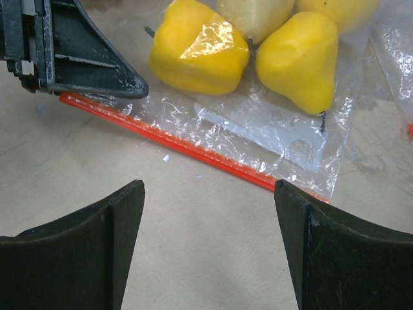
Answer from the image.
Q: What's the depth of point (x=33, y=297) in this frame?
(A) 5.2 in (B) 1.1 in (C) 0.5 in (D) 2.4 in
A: (D) 2.4 in
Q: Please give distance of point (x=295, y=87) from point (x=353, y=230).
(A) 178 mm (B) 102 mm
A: (A) 178 mm
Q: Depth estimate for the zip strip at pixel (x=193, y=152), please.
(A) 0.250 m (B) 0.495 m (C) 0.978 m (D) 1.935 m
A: (A) 0.250 m
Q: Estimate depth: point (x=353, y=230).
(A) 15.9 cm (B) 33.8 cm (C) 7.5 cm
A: (C) 7.5 cm
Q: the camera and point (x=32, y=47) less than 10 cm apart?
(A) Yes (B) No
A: (B) No
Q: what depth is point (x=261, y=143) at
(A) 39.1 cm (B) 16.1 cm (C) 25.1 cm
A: (C) 25.1 cm
